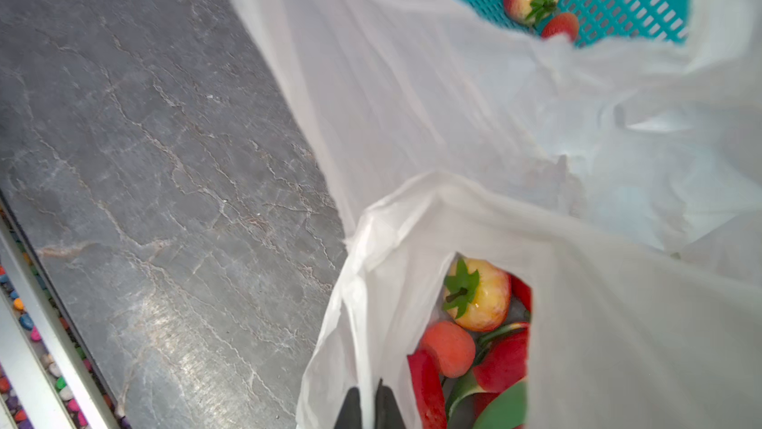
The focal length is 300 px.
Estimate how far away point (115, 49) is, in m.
0.321
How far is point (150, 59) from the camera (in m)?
0.322
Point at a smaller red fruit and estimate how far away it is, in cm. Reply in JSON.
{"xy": [446, 341], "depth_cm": 23.2}
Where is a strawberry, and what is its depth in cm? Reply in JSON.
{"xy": [563, 23], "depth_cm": 36.1}
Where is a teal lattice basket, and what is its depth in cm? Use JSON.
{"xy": [623, 2], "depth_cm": 33.3}
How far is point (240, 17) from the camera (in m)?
0.351
